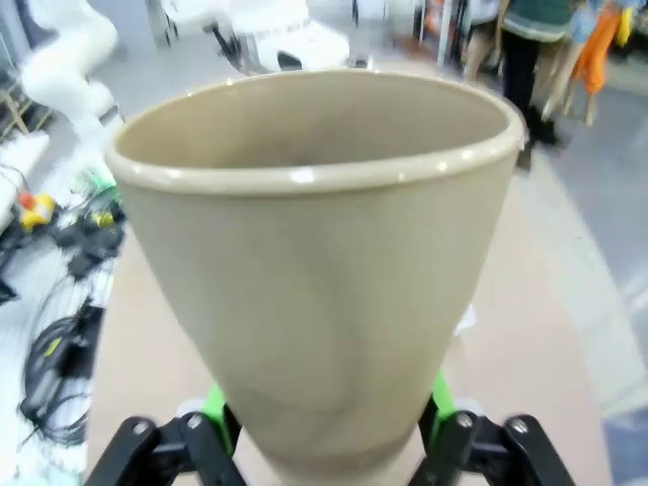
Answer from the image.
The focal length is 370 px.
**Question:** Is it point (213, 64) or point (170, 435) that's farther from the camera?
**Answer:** point (213, 64)

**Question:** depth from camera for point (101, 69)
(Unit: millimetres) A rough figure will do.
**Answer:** 2951 millimetres

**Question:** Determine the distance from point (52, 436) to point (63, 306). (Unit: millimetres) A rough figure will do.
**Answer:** 259 millimetres

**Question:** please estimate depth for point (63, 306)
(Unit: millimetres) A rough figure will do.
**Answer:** 588 millimetres

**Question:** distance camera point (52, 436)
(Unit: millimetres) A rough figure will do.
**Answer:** 441 millimetres

